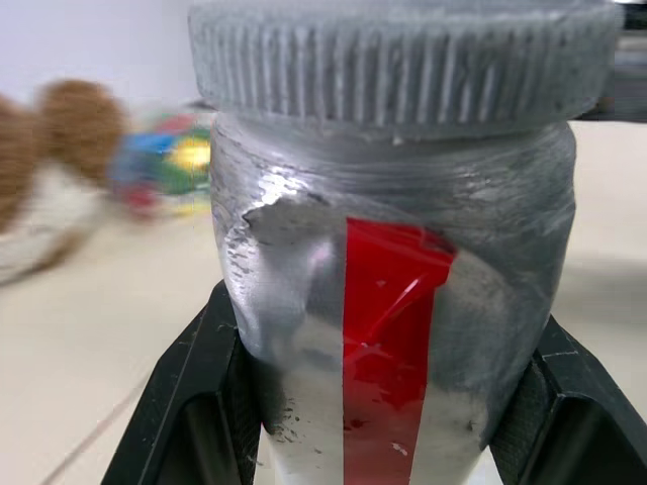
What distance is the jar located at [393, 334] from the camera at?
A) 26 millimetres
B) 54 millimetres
B)
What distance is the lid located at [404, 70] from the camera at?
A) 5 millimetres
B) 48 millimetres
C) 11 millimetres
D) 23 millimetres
B)
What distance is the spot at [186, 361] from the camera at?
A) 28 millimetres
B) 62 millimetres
B)
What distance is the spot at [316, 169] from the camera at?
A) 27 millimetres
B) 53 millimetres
B)
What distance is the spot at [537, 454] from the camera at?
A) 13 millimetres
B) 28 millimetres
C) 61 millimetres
C)
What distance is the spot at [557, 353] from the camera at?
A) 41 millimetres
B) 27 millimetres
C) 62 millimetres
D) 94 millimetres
C)
